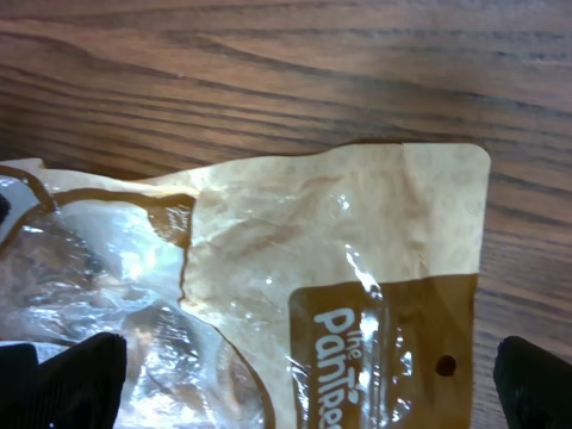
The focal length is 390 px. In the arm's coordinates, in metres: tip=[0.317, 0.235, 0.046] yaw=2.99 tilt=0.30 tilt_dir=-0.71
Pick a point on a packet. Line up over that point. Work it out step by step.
Packet: at (319, 281)
Going straight down, the gripper lands at: (345, 277)
Error right in the image ≈ -0.009 m
Error up in the image ≈ -0.002 m
Image right, in the arm's axes = (cos(yaw), sin(yaw)) = (cos(2.99), sin(2.99)) = (-0.989, 0.151)
Image up, in the arm's axes = (-sin(yaw), cos(yaw)) = (-0.151, -0.989)
Move = error right * image right + error up * image up = -0.009 * (-0.989, 0.151) + (-0.002) * (-0.151, -0.989) = (0.009, 0.001) m
Target = tip + move = (0.317, 0.235) + (0.009, 0.001) = (0.326, 0.236) m
Distance to move = sqrt(0.009^2 + 0.001^2) = 0.009 m
Lined up before the move (within 0.02 m)? 0.009 < 0.02, so yes
